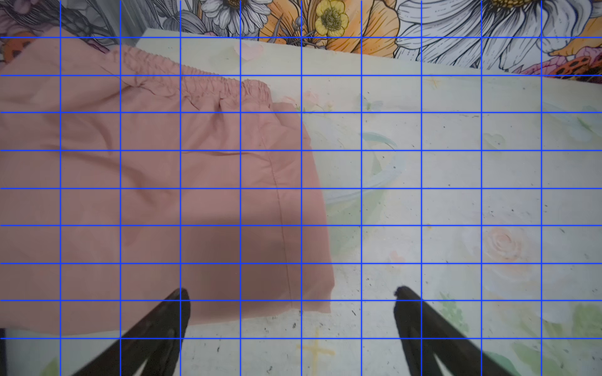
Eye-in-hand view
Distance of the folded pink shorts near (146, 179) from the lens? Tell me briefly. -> Estimated at 185 millimetres.
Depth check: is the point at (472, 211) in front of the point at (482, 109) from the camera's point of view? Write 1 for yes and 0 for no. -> 1
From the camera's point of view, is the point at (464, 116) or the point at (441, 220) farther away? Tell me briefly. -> The farther one is the point at (464, 116).
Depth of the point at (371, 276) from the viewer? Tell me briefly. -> 218 millimetres, roughly.
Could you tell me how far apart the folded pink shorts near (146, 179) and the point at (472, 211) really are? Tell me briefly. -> ~361 millimetres
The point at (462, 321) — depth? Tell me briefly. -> Maybe 205 millimetres.
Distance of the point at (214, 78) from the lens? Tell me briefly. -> Estimated at 234 millimetres.
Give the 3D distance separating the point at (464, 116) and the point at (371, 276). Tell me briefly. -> ~300 millimetres
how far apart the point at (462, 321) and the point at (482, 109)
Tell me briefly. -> My estimate is 318 millimetres.
